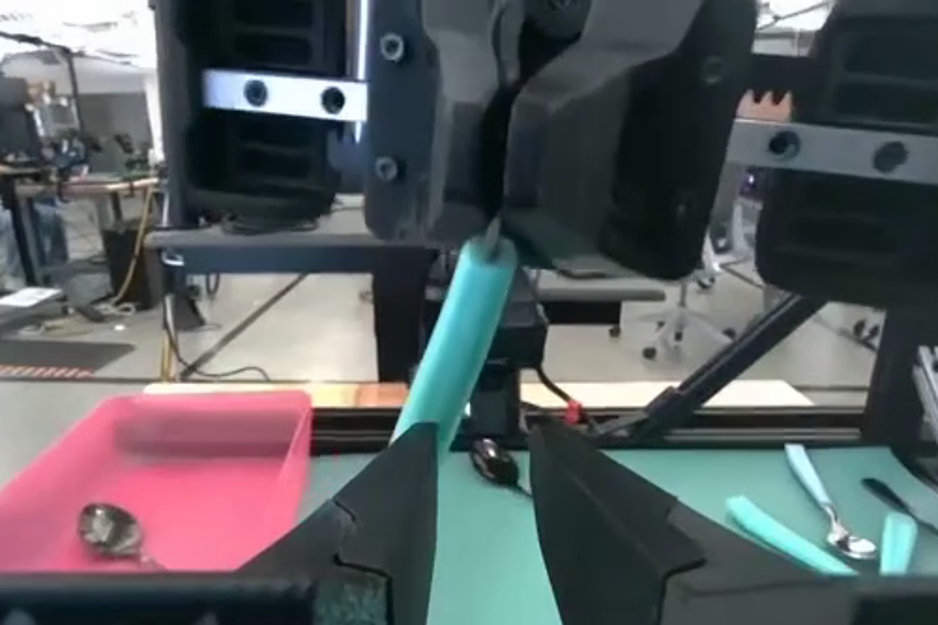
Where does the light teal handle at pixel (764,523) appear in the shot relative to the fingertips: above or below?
below
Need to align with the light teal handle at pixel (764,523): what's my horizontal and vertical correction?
23.0 centimetres to the right; 21.5 centimetres down
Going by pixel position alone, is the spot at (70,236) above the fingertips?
yes
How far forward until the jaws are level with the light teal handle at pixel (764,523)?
26.9 centimetres
